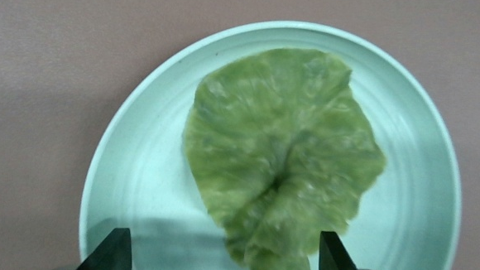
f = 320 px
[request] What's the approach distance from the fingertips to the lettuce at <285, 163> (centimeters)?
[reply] 1.6 cm
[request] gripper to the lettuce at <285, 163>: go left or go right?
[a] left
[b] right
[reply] b
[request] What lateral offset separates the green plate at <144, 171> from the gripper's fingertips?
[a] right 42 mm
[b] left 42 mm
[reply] b
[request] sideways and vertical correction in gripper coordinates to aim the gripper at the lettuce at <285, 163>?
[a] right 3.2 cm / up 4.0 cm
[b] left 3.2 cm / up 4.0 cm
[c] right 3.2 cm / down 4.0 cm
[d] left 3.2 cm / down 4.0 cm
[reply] a
